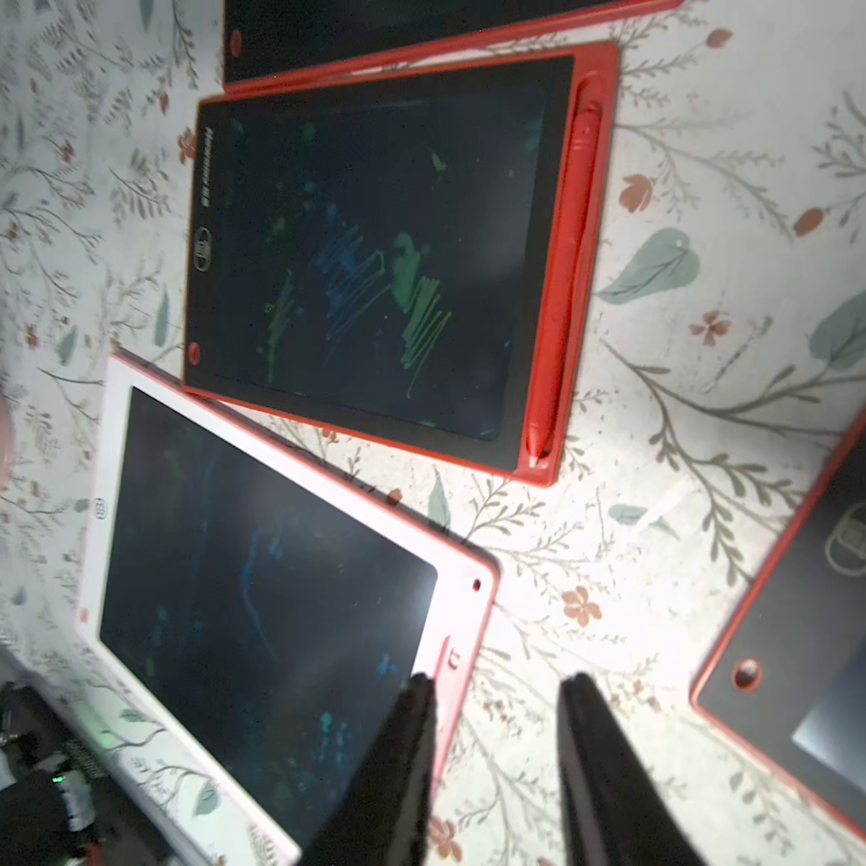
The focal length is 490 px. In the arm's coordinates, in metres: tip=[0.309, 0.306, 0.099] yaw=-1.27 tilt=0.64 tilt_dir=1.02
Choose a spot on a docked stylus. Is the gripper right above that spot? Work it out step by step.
Docked stylus: pixel (564, 283)
Spot straight below the gripper: (614, 579)
Offset right in the picture ≈ -0.016 m
Offset up in the picture ≈ 0.097 m
Picture right, in the arm's axes = (cos(yaw), sin(yaw)) = (cos(-1.27), sin(-1.27)) = (0.296, -0.955)
Picture up, in the arm's axes = (-sin(yaw), cos(yaw)) = (0.955, 0.296)
Move = offset right × picture right + offset up × picture up = -0.016 × (0.296, -0.955) + 0.097 × (0.955, 0.296) = (0.088, 0.044) m
Target = tip + move = (0.309, 0.306) + (0.088, 0.044) = (0.397, 0.350) m
Length of the move = √(0.088² + 0.044²) = 0.098 m
Lined up (within 0.02 m)? 0.098 ≥ 0.02, so no
